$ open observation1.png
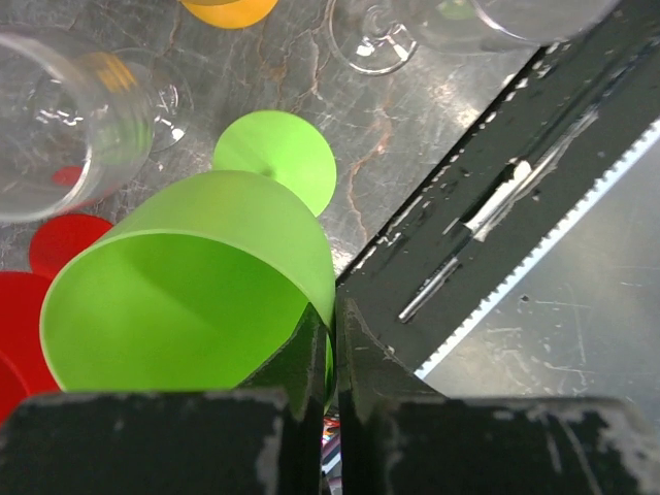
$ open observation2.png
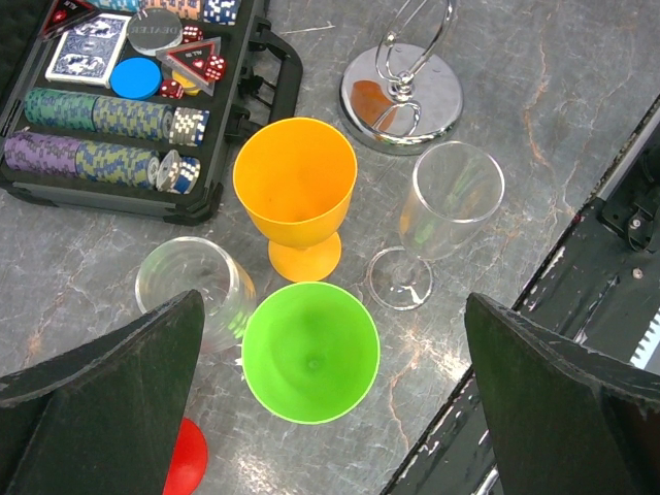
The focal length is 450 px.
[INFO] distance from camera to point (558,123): 52 centimeters
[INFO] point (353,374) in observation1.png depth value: 8 centimeters
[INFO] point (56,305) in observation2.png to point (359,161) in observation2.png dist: 34 centimeters
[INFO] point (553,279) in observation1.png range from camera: 40 centimeters
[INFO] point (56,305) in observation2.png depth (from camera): 44 centimeters
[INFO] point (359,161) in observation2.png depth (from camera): 50 centimeters
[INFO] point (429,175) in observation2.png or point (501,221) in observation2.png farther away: point (501,221) in observation2.png
